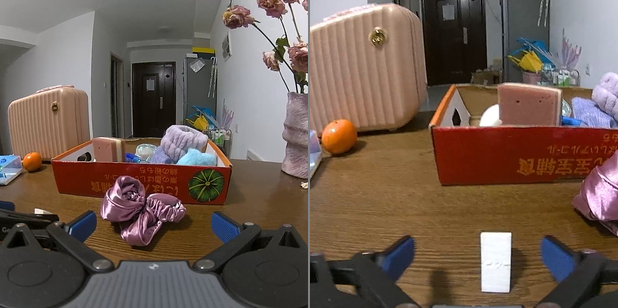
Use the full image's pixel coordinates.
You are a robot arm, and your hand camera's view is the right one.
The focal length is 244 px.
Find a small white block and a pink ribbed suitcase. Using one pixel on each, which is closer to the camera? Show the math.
Small white block: at (495, 265), depth ≈ 15.8 cm
Pink ribbed suitcase: at (350, 69), depth ≈ 34.5 cm
Depths: 15.8 < 34.5
Answer: small white block
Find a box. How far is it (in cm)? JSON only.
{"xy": [512, 156], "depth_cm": 24.7}
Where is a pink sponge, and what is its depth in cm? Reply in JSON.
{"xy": [529, 104], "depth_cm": 25.3}
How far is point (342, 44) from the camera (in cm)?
31.8
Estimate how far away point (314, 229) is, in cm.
21.2
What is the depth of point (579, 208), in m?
0.207
